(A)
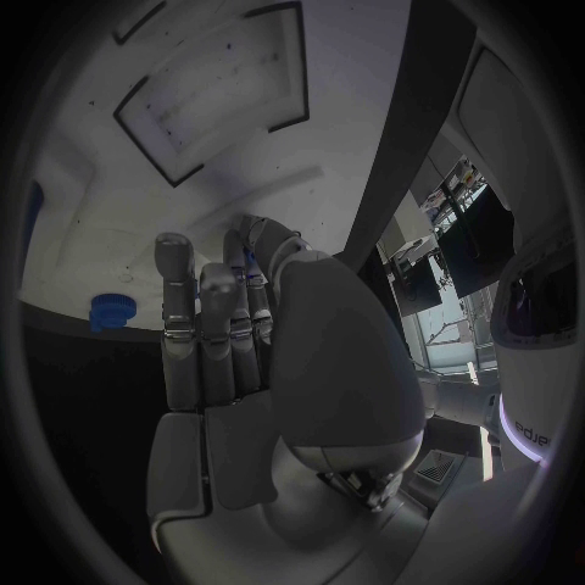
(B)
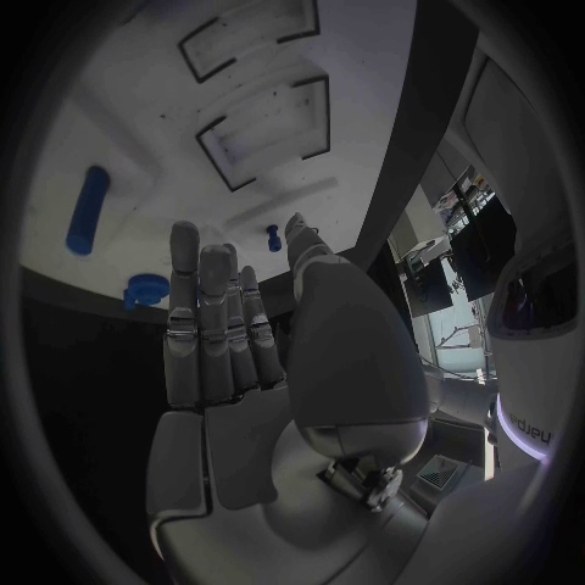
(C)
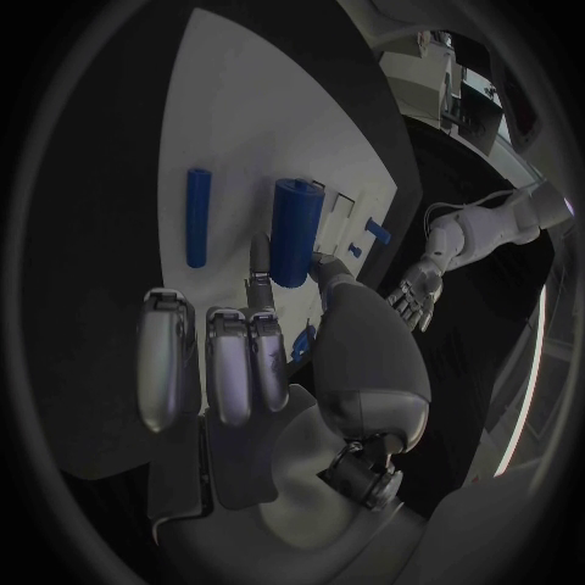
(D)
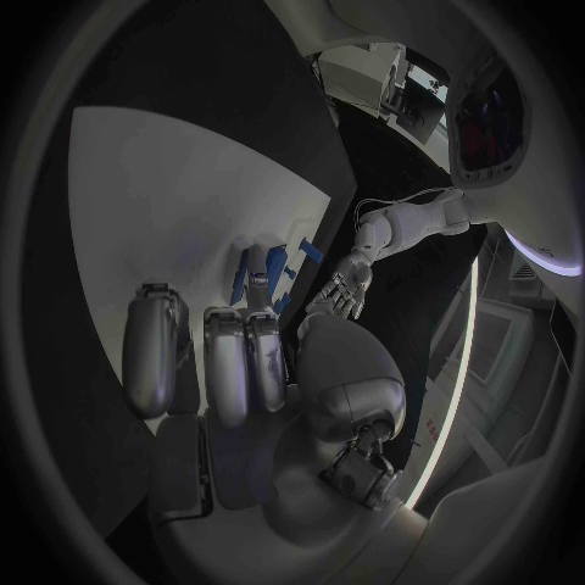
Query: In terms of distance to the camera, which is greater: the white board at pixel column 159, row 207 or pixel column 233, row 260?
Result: That would be pixel column 233, row 260.
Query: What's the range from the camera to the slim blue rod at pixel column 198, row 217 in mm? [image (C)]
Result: 86 mm, roughly.
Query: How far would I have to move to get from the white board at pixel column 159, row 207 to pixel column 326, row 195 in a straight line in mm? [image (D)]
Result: Just about 337 mm.
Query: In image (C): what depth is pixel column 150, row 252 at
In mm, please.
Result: Roughly 89 mm from the viewpoint.
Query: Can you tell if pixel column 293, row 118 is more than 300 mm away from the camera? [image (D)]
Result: nope
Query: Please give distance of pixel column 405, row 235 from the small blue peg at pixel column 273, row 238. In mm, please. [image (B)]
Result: Estimated: 1479 mm.
